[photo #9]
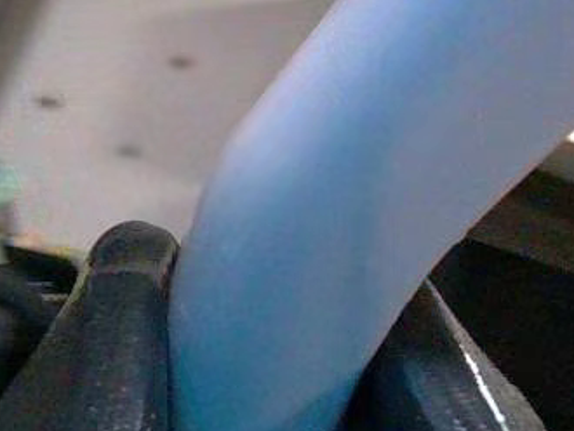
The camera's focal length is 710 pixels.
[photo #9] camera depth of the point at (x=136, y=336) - 6.5 cm
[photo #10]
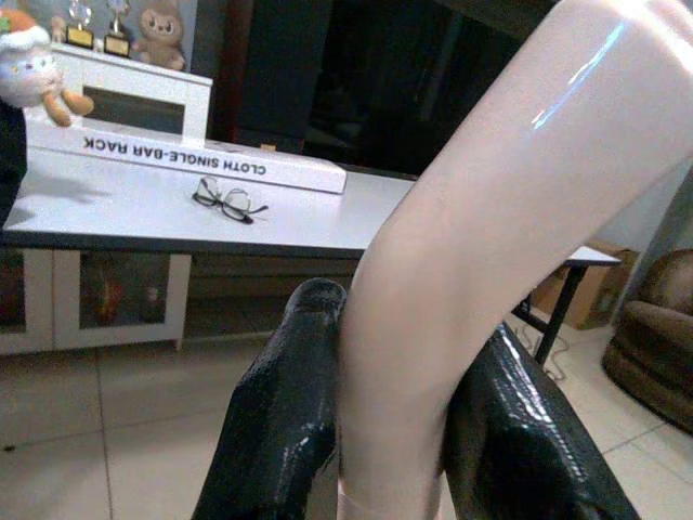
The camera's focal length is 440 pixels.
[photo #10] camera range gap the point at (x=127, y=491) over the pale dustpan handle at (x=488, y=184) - 82.9 cm
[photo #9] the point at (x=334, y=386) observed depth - 6.8 cm
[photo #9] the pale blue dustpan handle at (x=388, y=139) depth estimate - 6.2 cm
